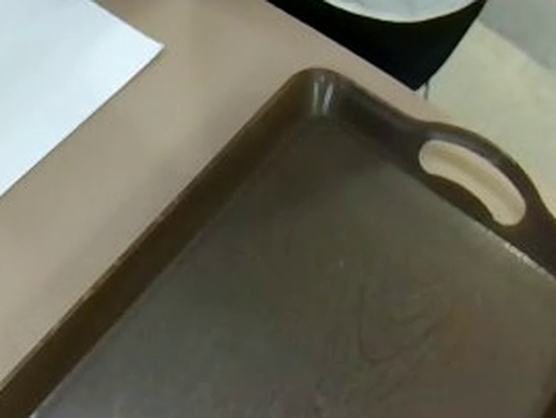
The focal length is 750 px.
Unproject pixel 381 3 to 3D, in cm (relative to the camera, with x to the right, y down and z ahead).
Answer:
(9.9, -18.8, 67.3)

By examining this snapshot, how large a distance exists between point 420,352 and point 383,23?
0.384 metres

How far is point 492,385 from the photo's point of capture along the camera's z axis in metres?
0.458

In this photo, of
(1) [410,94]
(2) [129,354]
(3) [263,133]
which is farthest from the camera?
(1) [410,94]

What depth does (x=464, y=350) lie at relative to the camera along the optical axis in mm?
466

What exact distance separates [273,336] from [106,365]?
0.103m

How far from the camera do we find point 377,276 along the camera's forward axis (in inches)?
18.99

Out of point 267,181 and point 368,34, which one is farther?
point 368,34

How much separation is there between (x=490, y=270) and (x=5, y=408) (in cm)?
32.4

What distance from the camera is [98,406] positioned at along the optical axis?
0.418m

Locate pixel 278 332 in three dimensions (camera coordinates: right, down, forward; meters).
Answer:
(0.001, 0.075, 0.455)

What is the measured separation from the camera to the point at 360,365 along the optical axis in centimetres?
45.3

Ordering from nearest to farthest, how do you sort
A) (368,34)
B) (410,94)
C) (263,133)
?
(263,133)
(410,94)
(368,34)

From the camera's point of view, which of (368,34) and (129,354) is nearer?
(129,354)

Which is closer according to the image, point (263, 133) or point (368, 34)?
point (263, 133)

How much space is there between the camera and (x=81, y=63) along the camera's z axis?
1.768ft

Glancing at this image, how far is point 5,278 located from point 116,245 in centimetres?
7.5

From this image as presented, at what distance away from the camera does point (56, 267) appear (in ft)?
1.512

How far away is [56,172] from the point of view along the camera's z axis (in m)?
0.493

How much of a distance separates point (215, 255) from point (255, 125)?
9.1cm

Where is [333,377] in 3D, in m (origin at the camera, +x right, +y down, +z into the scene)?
(0.035, 0.101, 0.446)

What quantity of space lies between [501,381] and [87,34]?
15.33 inches

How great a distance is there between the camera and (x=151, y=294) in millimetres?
455
